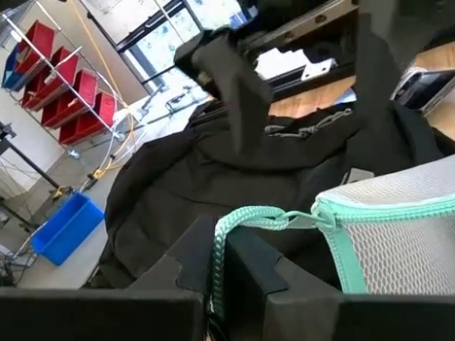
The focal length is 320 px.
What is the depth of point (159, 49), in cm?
356.4
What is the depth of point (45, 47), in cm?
345.6
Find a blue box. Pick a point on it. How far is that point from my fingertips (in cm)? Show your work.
Where the fingertips would meet: at (215, 232), depth ≈ 11.0 cm
Blue box: at (64, 231), depth ≈ 253.9 cm
Forward = object depth - fingertip depth = 253.9 - 11.0 = 242.9 cm
Right of the fingertips ≈ -99.1 cm
Down from the fingertips ≈ 41.8 cm
Total distance = sqrt(forward^2 + right^2 + down^2) = sqrt(242.9^2 + (-99.1)^2 + 41.8^2) = 265.6 cm
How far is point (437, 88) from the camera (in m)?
0.369
